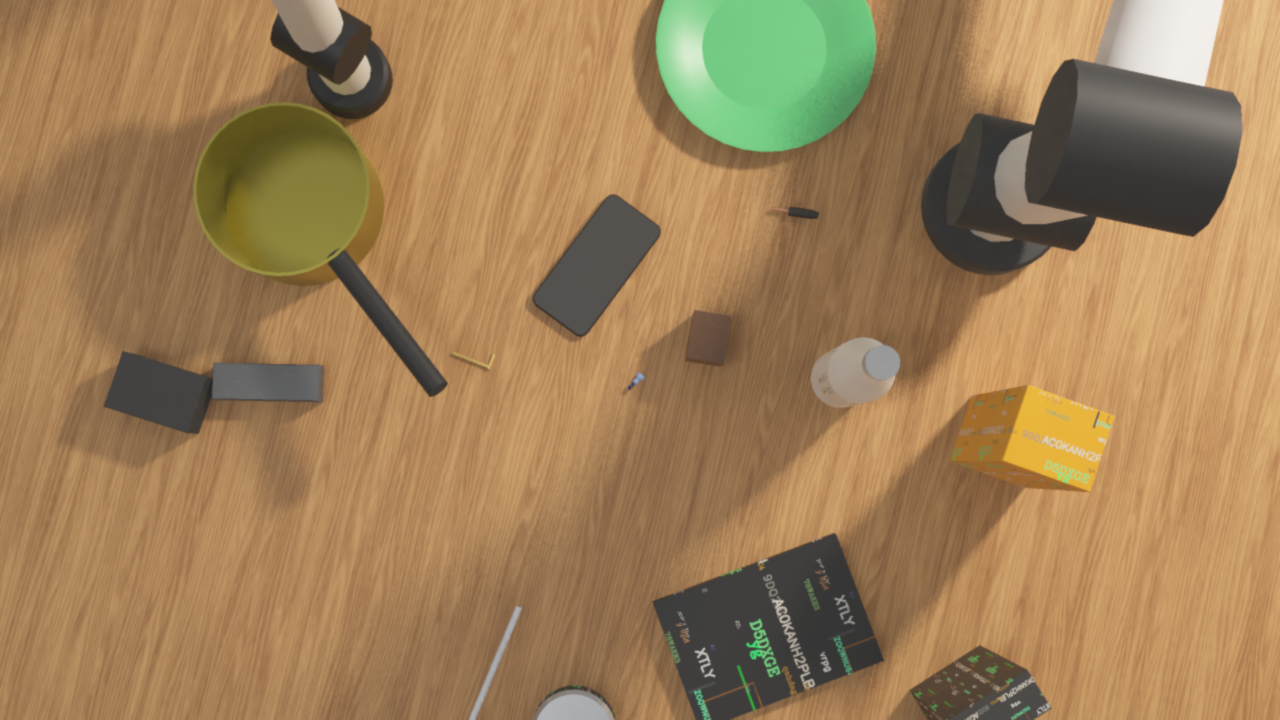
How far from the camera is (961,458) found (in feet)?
4.42

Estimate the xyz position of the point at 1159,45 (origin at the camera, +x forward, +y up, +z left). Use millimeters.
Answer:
(1015, 235, -388)

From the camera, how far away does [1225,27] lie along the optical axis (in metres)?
1.43

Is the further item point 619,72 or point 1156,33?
point 619,72

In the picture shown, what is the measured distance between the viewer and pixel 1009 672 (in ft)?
4.06

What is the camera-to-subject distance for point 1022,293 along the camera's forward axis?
1408mm

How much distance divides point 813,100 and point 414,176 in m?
0.42

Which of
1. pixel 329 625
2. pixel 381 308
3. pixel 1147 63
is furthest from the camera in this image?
pixel 329 625

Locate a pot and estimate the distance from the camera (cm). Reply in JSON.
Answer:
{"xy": [300, 210], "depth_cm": 140.1}

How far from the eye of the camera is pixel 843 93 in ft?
4.61

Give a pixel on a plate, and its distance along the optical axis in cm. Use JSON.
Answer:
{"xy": [766, 66], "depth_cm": 141.8}

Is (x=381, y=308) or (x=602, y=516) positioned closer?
(x=381, y=308)

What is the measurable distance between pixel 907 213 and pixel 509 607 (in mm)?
577

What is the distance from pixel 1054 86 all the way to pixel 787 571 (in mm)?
569

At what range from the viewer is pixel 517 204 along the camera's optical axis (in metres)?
1.41

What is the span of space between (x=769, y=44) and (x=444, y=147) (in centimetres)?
35.6

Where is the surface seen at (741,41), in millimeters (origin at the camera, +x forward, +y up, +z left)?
(1420, 333, -106)

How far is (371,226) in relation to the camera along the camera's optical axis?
1.35 m

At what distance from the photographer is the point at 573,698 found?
133.7 cm
